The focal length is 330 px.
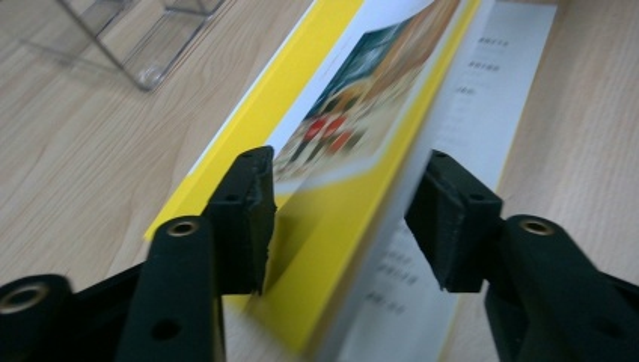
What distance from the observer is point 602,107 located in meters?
0.165

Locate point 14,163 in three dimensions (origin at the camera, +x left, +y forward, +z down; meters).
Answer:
(0.214, 0.227, -0.012)

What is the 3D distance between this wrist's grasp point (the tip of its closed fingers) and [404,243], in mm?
58

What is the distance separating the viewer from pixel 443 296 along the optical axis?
0.140 m

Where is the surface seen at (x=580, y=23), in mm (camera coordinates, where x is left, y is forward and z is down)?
(-154, 191, -93)

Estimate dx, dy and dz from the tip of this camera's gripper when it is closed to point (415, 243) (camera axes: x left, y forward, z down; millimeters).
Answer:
(-35, 41, 27)

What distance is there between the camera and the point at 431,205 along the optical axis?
8.8 centimetres

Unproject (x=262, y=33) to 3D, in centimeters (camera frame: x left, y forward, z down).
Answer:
(4.2, 24.1, -10.9)

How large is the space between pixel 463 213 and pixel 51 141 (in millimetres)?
275

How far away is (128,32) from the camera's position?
27.4 centimetres

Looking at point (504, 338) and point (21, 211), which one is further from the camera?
point (21, 211)

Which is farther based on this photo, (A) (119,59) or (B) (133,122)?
(A) (119,59)

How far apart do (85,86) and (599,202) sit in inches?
13.24

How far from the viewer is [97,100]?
24.2cm

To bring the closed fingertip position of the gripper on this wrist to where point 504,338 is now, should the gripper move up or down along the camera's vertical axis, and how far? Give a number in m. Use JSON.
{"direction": "down", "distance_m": 0.031}

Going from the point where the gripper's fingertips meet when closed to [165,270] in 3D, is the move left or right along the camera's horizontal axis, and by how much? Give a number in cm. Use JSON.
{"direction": "left", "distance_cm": 3.9}

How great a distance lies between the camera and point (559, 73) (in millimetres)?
179

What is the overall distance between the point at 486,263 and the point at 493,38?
172 millimetres

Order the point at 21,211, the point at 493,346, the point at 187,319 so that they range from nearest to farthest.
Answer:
the point at 187,319 < the point at 493,346 < the point at 21,211

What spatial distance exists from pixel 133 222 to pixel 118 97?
0.108 m

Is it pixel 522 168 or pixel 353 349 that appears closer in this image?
pixel 353 349

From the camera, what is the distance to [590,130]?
161 mm

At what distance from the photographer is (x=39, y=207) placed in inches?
8.07

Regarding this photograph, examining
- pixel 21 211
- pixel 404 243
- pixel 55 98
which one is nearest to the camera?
pixel 404 243

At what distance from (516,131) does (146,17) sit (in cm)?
29.8

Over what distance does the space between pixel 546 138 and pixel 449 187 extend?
119 mm

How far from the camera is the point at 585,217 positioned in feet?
0.470
